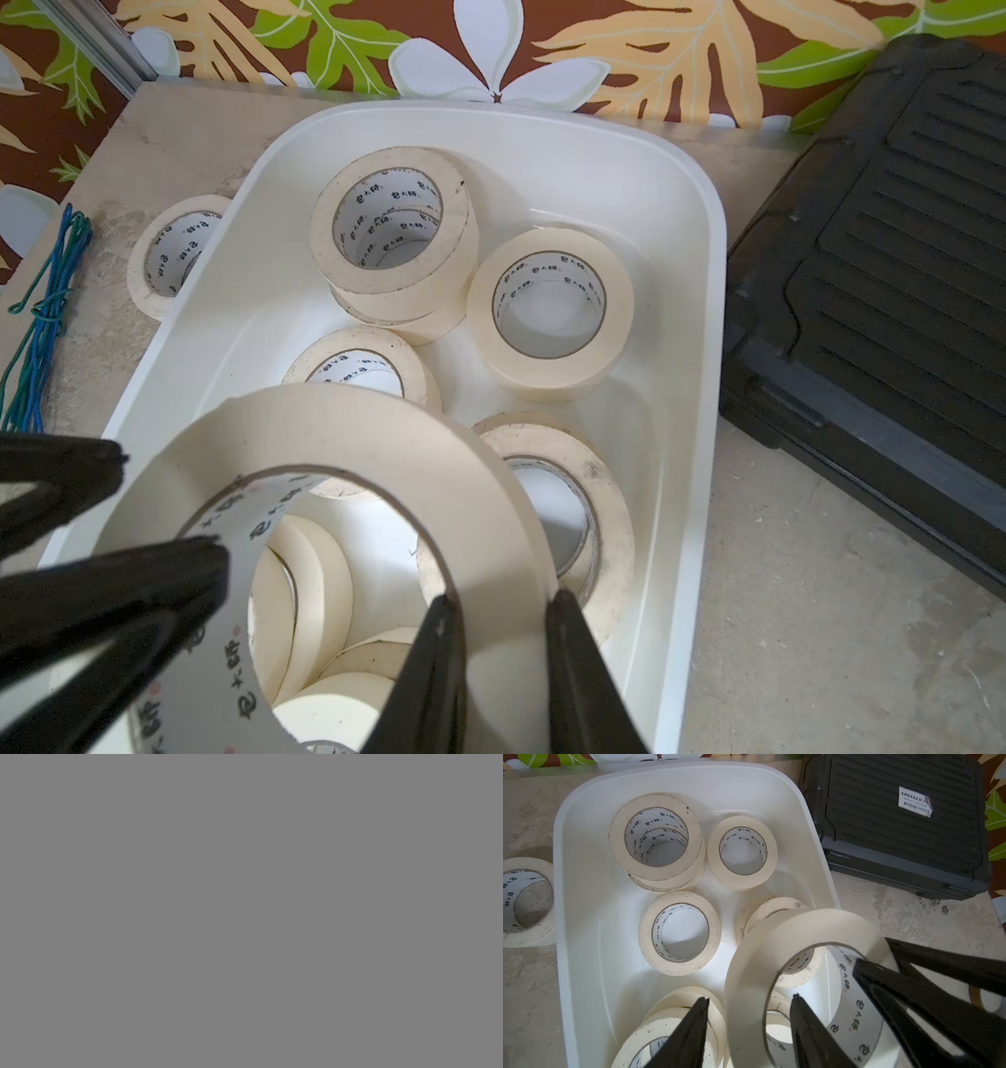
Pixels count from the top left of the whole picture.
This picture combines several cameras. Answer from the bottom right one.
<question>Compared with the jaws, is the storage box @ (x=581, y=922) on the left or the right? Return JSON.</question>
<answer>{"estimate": "left"}</answer>
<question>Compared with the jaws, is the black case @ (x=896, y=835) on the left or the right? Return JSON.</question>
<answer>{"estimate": "right"}</answer>
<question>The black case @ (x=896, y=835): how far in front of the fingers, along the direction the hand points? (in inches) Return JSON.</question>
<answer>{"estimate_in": 10.0}</answer>
